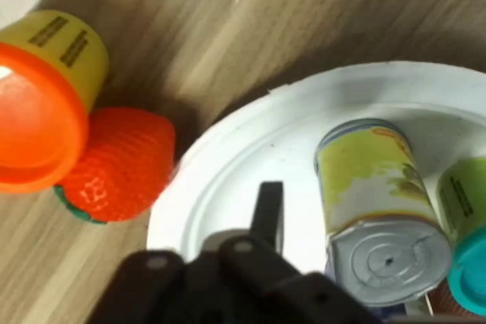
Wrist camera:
* **the metal can length:** 3.0 in.
* **the metal can - width:** 1.6 in.
